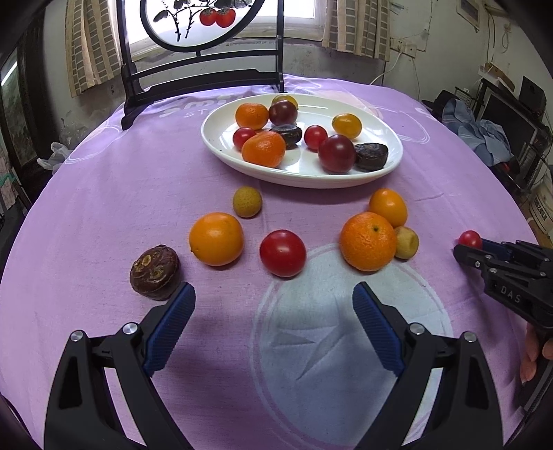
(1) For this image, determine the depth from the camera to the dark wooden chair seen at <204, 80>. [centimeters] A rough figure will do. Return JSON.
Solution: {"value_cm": 36}
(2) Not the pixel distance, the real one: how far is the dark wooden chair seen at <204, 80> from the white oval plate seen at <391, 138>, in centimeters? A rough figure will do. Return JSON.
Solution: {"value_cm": 39}
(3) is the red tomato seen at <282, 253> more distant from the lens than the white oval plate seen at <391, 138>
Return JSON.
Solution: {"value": false}
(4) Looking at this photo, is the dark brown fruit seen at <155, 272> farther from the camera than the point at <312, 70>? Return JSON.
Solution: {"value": false}
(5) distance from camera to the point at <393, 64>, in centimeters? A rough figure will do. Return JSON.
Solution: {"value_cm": 76}
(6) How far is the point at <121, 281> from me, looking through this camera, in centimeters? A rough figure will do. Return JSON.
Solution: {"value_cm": 14}
